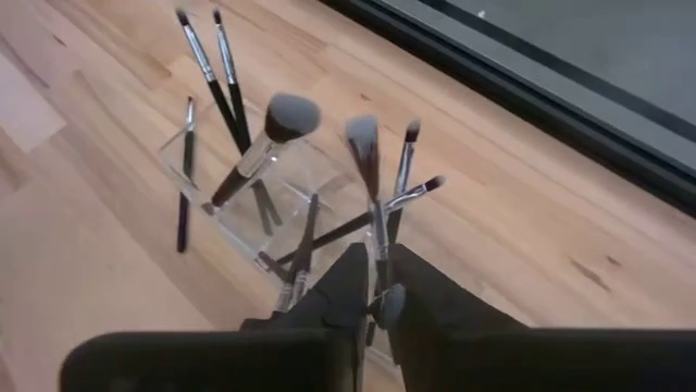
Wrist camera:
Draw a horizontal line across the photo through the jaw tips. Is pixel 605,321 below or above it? Below
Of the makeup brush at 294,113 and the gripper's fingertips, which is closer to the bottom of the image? The gripper's fingertips
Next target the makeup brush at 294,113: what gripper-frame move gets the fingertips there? Left by 0.034 m, then up by 0.035 m, then forward by 0.067 m
